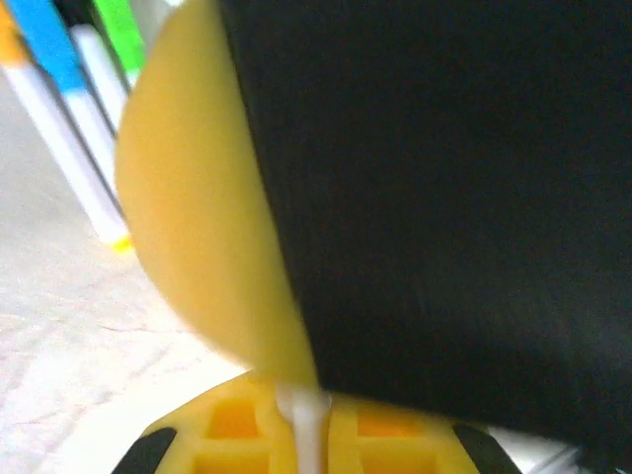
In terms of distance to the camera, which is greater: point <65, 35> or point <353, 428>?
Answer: It's point <65, 35>.
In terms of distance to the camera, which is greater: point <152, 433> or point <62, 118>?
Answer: It's point <62, 118>.
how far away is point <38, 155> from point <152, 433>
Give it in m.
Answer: Around 0.124m, point to point.
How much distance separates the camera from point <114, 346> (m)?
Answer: Around 0.159m.
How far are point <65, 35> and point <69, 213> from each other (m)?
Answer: Close to 0.063m.
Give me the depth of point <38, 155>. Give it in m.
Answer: 0.140m from the camera.
